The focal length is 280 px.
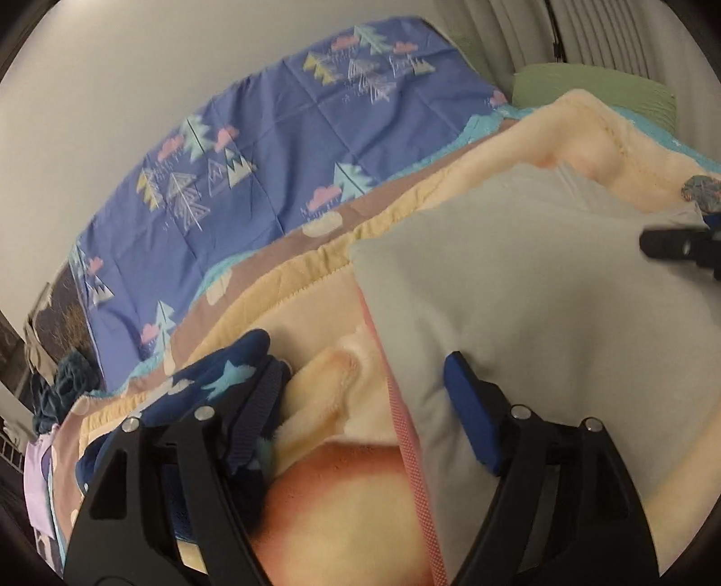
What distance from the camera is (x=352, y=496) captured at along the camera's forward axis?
12.1cm

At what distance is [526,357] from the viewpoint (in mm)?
108

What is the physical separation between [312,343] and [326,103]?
64.0 cm

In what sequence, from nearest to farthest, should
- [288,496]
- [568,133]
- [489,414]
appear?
[489,414] → [288,496] → [568,133]

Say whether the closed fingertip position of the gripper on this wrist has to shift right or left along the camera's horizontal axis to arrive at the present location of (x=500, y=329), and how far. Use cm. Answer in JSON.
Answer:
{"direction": "right", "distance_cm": 6.9}

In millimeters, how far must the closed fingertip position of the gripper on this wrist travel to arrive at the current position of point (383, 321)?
32

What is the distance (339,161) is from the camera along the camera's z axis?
62.7 centimetres

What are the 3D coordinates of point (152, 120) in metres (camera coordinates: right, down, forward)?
(-0.653, -0.518, 0.558)

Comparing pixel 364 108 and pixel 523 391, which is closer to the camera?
pixel 523 391

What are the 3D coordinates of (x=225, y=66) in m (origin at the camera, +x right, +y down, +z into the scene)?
(-0.425, -0.688, 0.580)

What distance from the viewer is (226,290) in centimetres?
37.7

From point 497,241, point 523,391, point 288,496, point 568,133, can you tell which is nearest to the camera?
point 523,391

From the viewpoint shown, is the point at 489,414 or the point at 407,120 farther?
the point at 407,120

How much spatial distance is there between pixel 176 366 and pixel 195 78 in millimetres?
831

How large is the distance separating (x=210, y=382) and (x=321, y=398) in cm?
9.2

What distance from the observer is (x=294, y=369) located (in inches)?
9.87

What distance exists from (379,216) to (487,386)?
0.30m

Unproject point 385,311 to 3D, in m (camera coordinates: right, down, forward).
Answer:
(0.014, 0.014, 0.160)

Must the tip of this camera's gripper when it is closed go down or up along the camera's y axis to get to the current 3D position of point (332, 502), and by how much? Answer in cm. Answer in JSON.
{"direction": "down", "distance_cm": 8.8}

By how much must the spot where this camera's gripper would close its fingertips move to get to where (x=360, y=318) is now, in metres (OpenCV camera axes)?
(0.000, -0.005, 0.126)

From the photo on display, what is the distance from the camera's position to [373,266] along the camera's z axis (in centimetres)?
19.4

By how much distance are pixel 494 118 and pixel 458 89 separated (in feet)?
0.55

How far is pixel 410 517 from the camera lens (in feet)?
0.32

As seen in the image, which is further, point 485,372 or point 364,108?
point 364,108

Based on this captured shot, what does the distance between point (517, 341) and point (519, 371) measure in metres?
0.02

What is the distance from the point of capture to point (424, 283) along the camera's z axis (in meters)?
0.16

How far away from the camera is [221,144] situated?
58.1 centimetres
